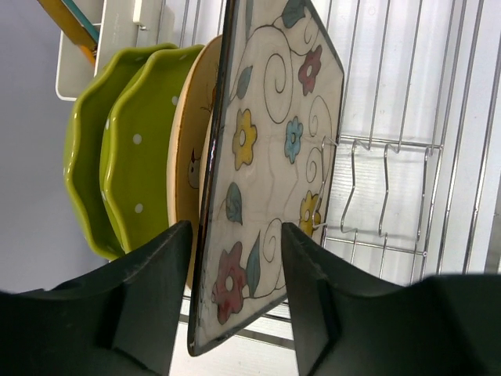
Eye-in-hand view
To place the dish rack @ (418, 168) at the square dark-rimmed floral plate @ (275, 124), which direction across the image would it travel, left or right? Answer: Left
Against the square dark-rimmed floral plate @ (275, 124), is the dish rack @ (418, 168) nearer to or farther from the camera? Reply closer or farther. Answer: Farther
